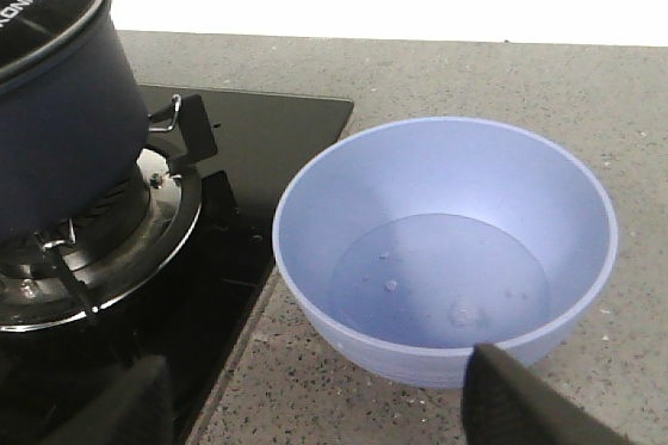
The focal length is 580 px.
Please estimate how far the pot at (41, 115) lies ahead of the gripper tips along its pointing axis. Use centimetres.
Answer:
17.2
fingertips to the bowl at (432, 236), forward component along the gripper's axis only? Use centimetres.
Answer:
20.1
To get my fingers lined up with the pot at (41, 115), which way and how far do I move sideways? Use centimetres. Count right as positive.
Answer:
-12.5
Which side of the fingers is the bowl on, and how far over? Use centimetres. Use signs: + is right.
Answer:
6.5
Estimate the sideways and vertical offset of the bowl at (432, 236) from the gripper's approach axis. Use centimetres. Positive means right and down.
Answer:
[6.5, 4.4]
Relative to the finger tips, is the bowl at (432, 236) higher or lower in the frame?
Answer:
higher
